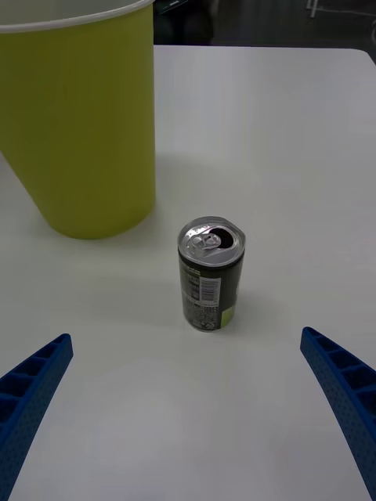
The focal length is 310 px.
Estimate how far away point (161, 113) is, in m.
0.60
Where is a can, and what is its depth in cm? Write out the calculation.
Position in the image: (210, 275)
Edges: (180, 276), (241, 271)
Apparent span = √((241 - 180)² + (276 - 271)²) = 61 px
True span ≈ 4.8 cm
Distance = focal length × true span / apparent span = 310 × 4.8 / 61 = 24.4 cm
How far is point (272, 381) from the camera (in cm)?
25.8
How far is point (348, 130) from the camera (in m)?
0.54
